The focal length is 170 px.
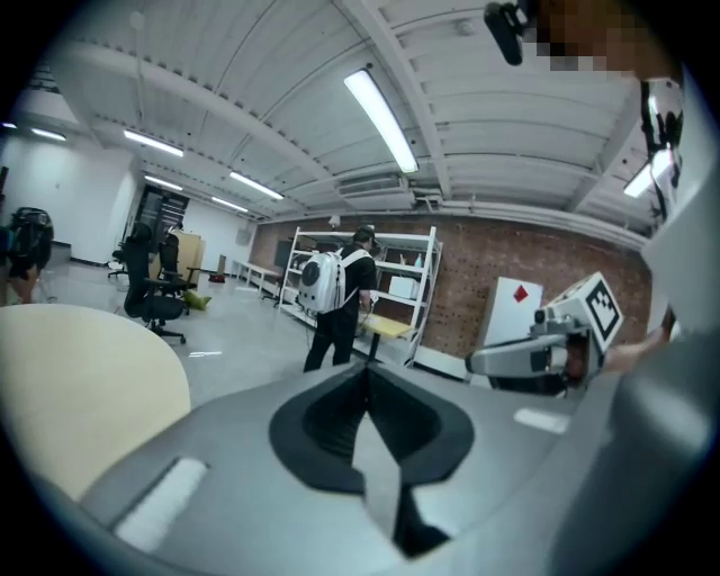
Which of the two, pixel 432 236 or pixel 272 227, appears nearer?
pixel 432 236

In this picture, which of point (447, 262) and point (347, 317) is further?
point (447, 262)

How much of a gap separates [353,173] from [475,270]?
2.265m

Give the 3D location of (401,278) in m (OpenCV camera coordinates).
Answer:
(0.498, -0.014, 2.080)

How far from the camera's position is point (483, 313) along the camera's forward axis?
6.487ft

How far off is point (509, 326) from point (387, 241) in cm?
187.8

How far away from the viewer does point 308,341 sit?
2.435 meters

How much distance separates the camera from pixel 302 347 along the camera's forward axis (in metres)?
2.196

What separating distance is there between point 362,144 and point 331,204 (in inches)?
84.32

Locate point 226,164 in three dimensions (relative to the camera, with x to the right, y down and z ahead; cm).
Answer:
(-278.5, -237.8, 252.8)

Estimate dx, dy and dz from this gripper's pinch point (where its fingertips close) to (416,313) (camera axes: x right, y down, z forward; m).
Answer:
(0.632, 0.338, 1.762)

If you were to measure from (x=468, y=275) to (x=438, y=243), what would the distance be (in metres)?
0.633

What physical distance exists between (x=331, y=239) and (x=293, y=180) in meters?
1.517

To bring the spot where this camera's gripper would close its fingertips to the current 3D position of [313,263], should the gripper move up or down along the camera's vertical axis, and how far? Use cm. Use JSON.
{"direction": "up", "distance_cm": 16.4}

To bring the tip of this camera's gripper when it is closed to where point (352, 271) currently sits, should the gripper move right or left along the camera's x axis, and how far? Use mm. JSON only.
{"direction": "left", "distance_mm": 73}

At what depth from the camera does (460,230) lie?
89.67 inches

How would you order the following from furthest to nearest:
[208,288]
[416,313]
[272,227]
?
1. [272,227]
2. [208,288]
3. [416,313]

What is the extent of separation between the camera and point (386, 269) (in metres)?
2.665

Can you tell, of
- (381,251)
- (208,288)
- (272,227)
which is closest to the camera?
(381,251)

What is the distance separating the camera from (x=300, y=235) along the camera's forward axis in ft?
11.612

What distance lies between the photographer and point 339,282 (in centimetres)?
117.5

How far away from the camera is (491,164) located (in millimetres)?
1454

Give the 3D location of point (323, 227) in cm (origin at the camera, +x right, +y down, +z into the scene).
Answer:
(-90.4, -123.6, 387.8)

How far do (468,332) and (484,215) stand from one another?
5.321 feet

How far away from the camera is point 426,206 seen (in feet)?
8.113

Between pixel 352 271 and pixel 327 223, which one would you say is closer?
pixel 352 271

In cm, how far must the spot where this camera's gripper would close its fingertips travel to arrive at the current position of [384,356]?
231.8
